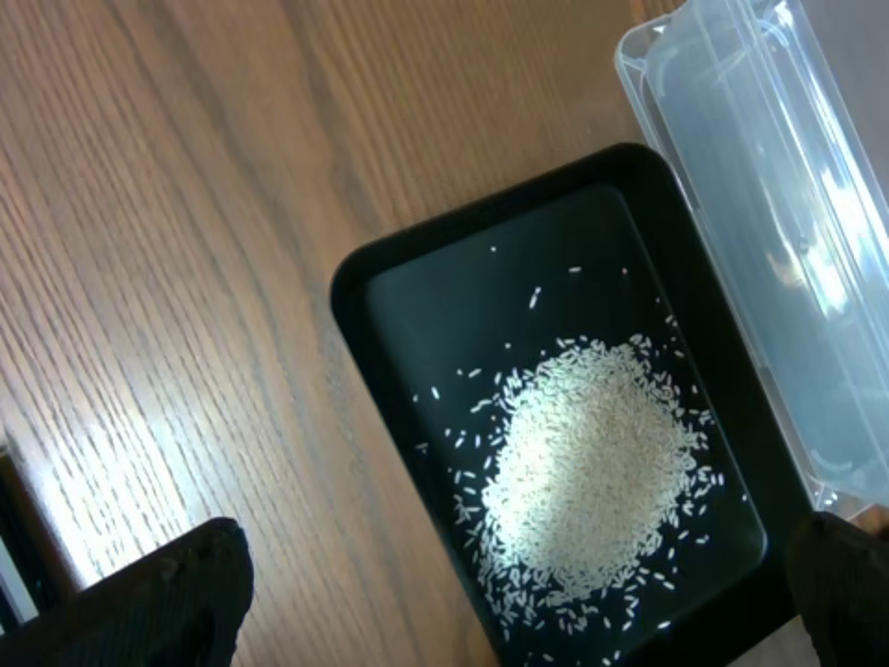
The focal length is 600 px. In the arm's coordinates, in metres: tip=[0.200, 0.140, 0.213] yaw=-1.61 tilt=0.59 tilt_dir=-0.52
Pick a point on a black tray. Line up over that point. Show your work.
Black tray: pixel (434, 288)
Where the gripper would land: (388, 426)
Offset right in the picture ~ 0.022 m
Offset up in the picture ~ 0.070 m
Picture right, in the arm's axes = (cos(yaw), sin(yaw)) = (cos(-1.61), sin(-1.61)) = (-0.039, -0.999)
Picture up, in the arm's axes = (-sin(yaw), cos(yaw)) = (0.999, -0.039)
Move = offset right * picture right + offset up * picture up = 0.022 * (-0.039, -0.999) + 0.070 * (0.999, -0.039) = (0.069, -0.025) m
New position = tip + move = (0.200, 0.140) + (0.069, -0.025) = (0.269, 0.115) m
Length of the move = sqrt(0.069**2 + (-0.025)**2) = 0.073 m
Lined up to begin with (within 0.02 m)? 0.073 >= 0.02, so no
